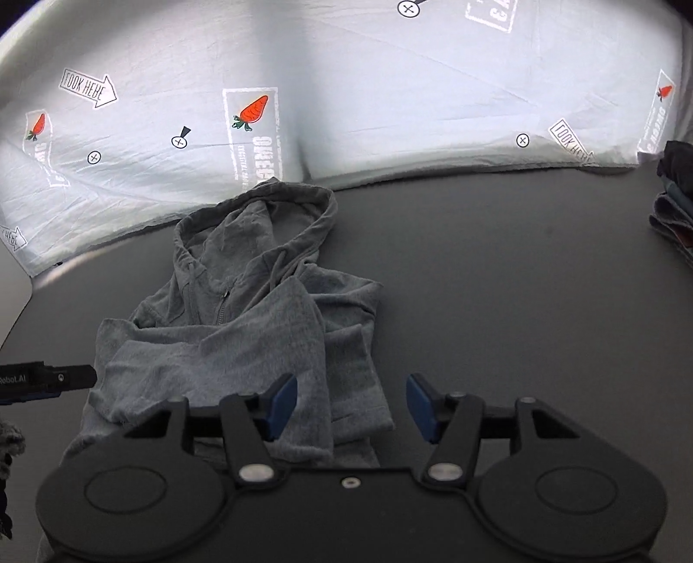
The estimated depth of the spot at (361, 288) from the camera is 29.7 centimetres.
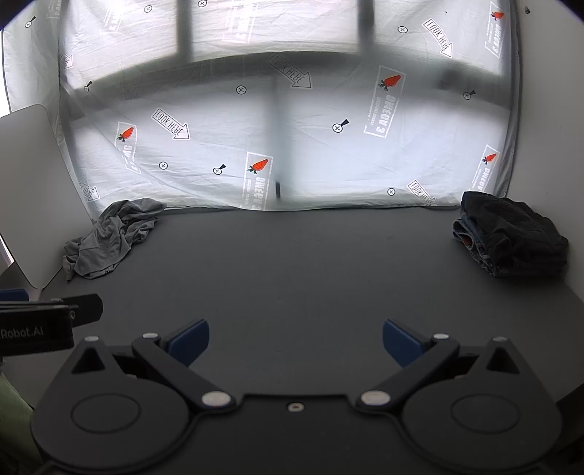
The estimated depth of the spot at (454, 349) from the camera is 7.5 centimetres.
